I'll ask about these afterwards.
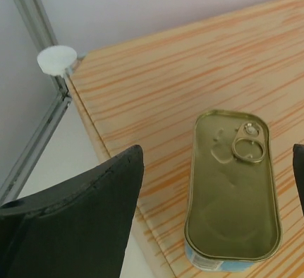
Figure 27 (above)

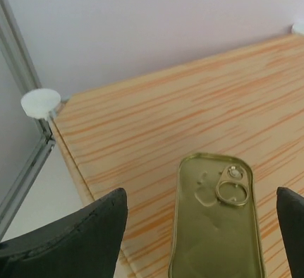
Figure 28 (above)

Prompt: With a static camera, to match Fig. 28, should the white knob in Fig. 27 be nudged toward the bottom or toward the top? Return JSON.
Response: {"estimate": "toward the bottom"}

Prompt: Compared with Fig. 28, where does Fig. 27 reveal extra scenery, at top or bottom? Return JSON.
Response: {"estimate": "bottom"}

